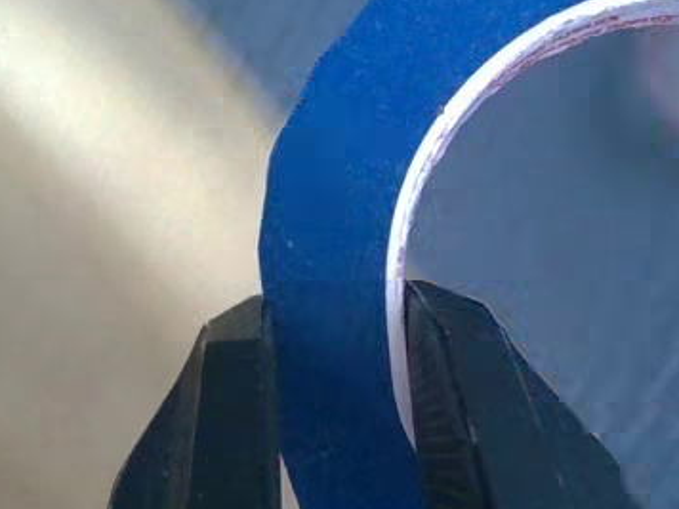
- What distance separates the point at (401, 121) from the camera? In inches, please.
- The depth is 4.0 in.
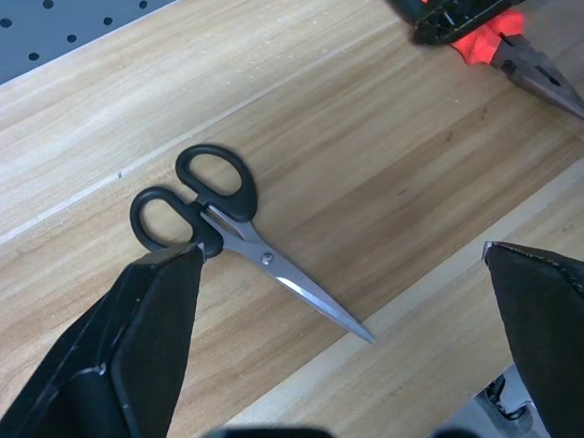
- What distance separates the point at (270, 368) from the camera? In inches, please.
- The depth is 7.6 in.
